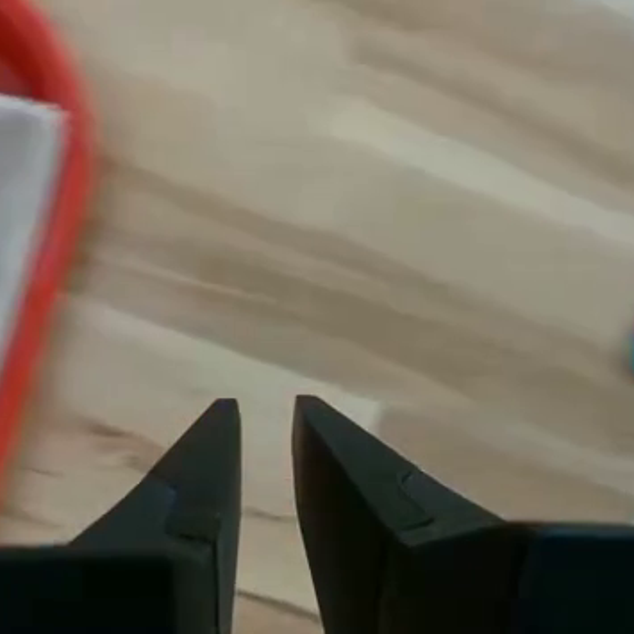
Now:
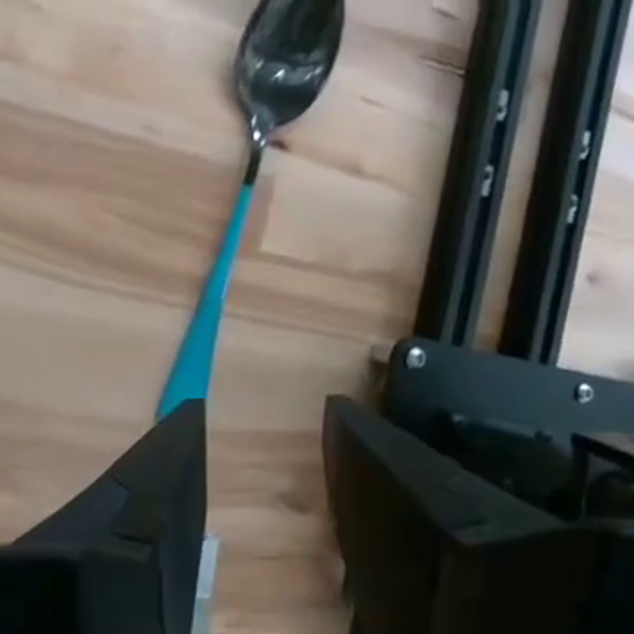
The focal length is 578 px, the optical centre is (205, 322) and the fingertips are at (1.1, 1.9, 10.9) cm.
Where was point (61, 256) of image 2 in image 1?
[558, 155]
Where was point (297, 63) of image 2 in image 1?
out of view
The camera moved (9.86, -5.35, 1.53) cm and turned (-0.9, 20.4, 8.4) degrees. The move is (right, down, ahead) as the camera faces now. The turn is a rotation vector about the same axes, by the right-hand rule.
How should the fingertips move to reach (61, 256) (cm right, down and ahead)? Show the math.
In image 1: (558, 155)
Lens distortion: small
With the camera's turn undone = (558, 155) rotated by (0.9, -20.4, -8.4) degrees = (295, 137)
Disparity in x = 295 - 61 = 234 px
Pixels from centre = 295 - 205 = 90 px
Depth = (focal length * move right - pixels from centre * move ahead) / disparity = (578 * 9.86 - 90 * 1.53) / 234 = (5699.08 - 137.7) / 234 = 5561.38 / 234 = 23.8 cm
Right of the camera = (x - centre x) * depth / focal length = (61 - 205) * 23.8 / 578 = -5.9 cm
Down from the camera = (y - centre y) * depth / focal length = (256 - 322) * 23.8 / 578 = -2.7 cm
Offset = (right, down, depth) - fingertips = (-5.9, -2.7, 23.8) - (1.1, 1.9, 10.9) = (-7.0, -4.6, 12.9) cm
Between the fingers? no
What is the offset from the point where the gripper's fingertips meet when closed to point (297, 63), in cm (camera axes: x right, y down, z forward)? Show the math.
In image 1: out of view, so can't triangulate
Depth ≈ 24.5 cm
Right of the camera = (x - centre x) * depth / focal length = (297 - 205) * 24.5 / 578 = 3.9 cm
Down from the camera = (y - centre y) * depth / focal length = (63 - 322) * 24.5 / 578 = -11.0 cm
Offset = (right, down, depth) - fingertips = (3.9, -11.0, 24.5) - (1.1, 1.9, 10.9) = (2.8, -12.9, 13.6) cm
Between the fingers? no
